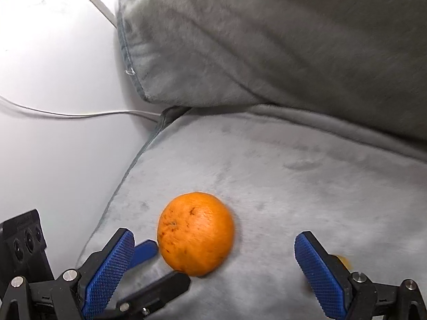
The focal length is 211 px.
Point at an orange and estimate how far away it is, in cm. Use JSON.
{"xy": [195, 233], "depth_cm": 15.4}
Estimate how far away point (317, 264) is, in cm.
8.3
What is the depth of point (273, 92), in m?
0.210
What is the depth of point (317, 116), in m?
0.197
